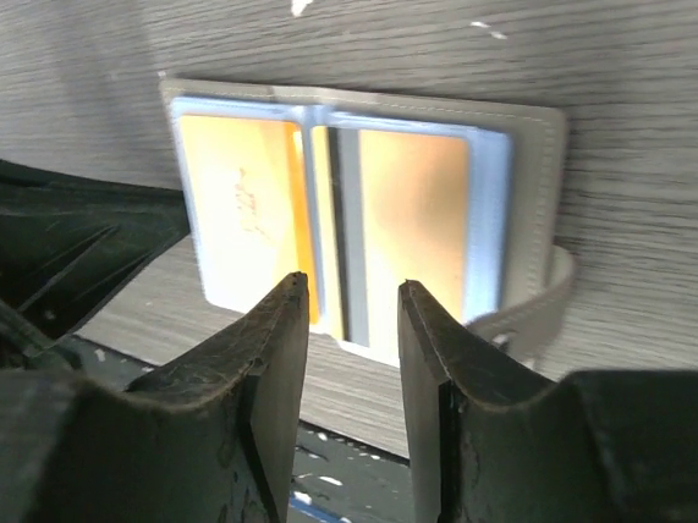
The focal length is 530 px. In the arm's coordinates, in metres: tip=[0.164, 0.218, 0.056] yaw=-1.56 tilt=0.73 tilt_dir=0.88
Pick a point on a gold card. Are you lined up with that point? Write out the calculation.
Gold card: pixel (242, 153)
Spot straight below the gripper: (410, 247)
Offset right in the image ≈ -0.072 m
Offset up in the image ≈ 0.021 m
Image right, in the arm's axes = (cos(yaw), sin(yaw)) = (cos(-1.56), sin(-1.56)) = (0.011, -1.000)
Image up, in the arm's axes = (-sin(yaw), cos(yaw)) = (1.000, 0.011)
Move = offset right × image right + offset up × image up = -0.072 × (0.011, -1.000) + 0.021 × (1.000, 0.011) = (0.020, 0.072) m
New position = tip + move = (0.164, 0.218) + (0.020, 0.072) = (0.184, 0.290) m
Distance to move = √(0.020² + 0.072²) = 0.075 m
Lined up (within 0.02 m)? 0.075 ≥ 0.02, so no
